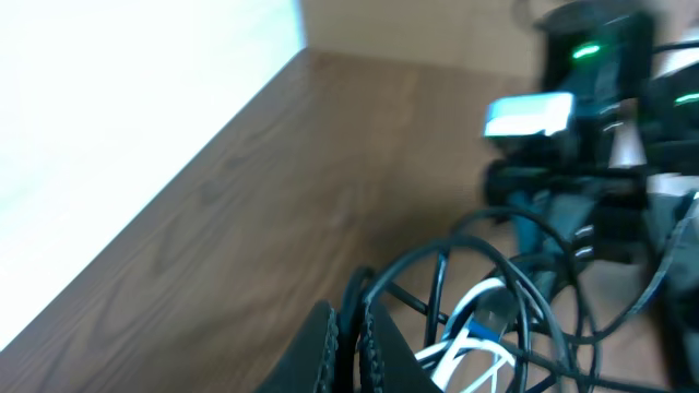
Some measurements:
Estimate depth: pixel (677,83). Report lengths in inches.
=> 9.4in
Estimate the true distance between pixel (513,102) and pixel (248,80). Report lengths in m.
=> 0.683m
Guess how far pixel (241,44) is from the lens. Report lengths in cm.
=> 73.2cm
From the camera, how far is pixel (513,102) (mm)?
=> 204mm
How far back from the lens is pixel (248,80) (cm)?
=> 77.3cm
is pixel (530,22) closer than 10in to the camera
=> no
